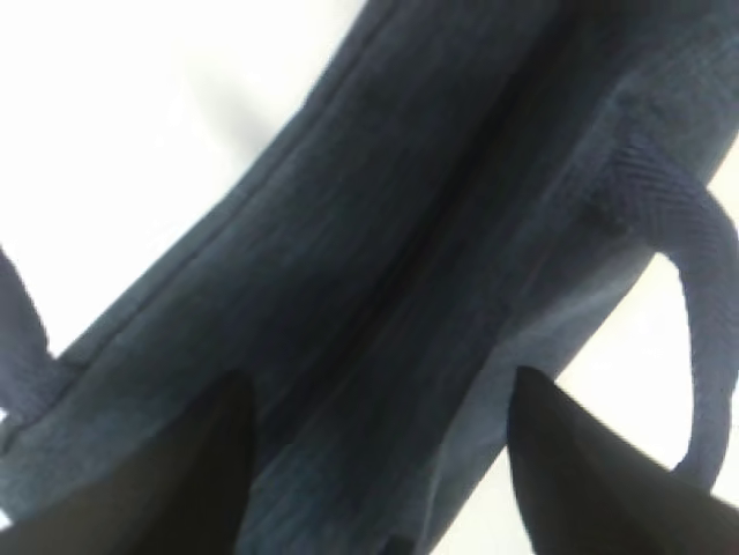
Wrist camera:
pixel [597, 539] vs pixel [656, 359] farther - pixel [656, 359]
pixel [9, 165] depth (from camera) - 313mm
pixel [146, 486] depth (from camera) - 76mm
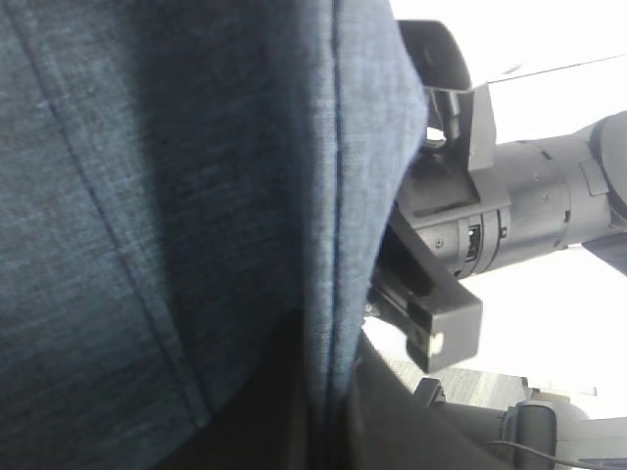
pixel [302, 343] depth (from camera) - 99mm
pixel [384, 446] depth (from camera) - 66mm
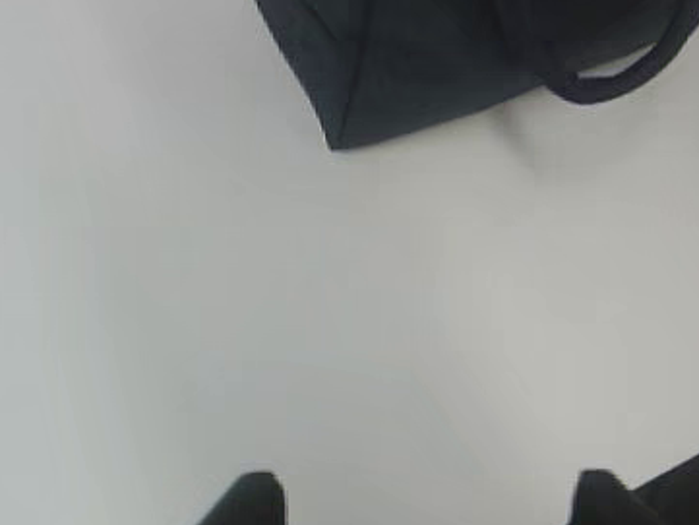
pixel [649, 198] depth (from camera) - 500mm
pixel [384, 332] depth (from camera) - 471mm
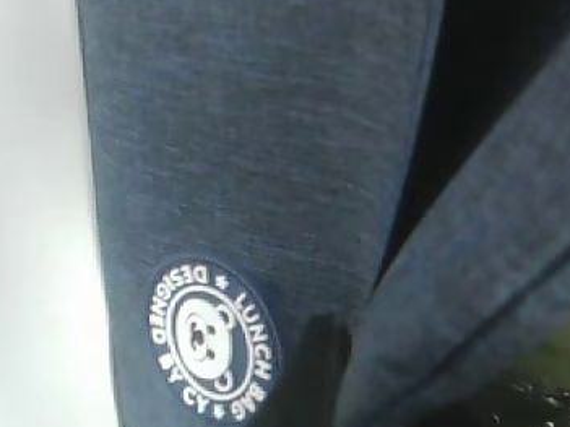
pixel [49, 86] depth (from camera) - 219mm
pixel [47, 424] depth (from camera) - 248mm
